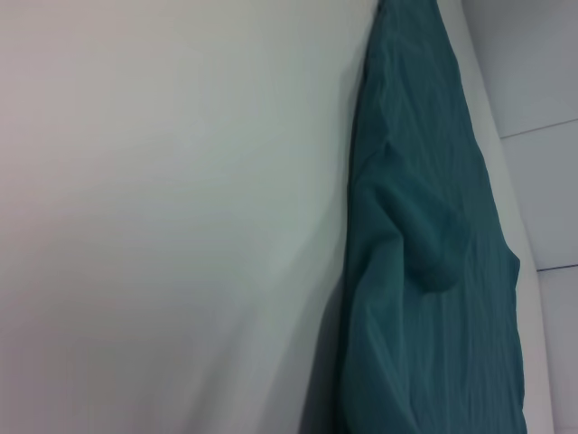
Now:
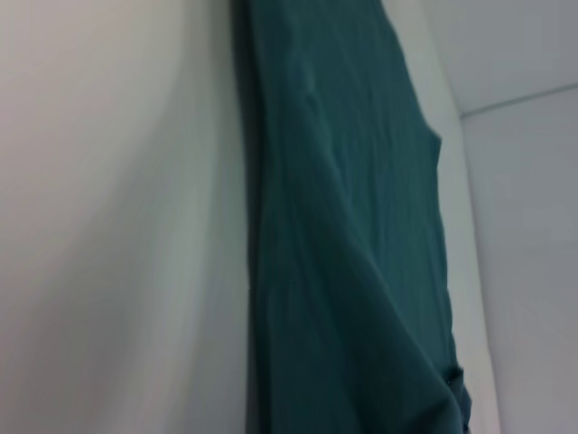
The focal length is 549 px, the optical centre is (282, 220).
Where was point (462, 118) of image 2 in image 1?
[539, 272]
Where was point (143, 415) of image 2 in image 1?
out of view
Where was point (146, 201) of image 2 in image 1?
[290, 351]
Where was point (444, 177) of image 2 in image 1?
[525, 336]
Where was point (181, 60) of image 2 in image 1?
[324, 216]
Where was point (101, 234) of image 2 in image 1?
[255, 383]
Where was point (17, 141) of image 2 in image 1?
[207, 291]
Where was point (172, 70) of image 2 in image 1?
[317, 225]
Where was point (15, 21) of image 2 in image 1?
[217, 184]
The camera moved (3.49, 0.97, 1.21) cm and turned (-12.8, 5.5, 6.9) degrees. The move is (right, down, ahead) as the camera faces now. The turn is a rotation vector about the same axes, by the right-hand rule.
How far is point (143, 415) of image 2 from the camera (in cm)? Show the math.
Same point in image 1: out of view, so can't triangulate
Estimated depth: about 17.9 cm
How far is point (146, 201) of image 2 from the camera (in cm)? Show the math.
Same point in image 1: (290, 351)
Lens distortion: small
Without the rotation = (290, 351) rotated by (12.8, -5.5, -6.9) degrees = (246, 228)
Disparity in x = 246 - 146 = 100 px
Pixels from centre = 246 - 282 = -36 px
Depth = (focal length * move right - pixels from centre * move ahead) / disparity = (549 * 3.49 - (-36) * 1.21) / 100 = (1916.01 - (-43.56)) / 100 = 1959.57 / 100 = 19.6 cm
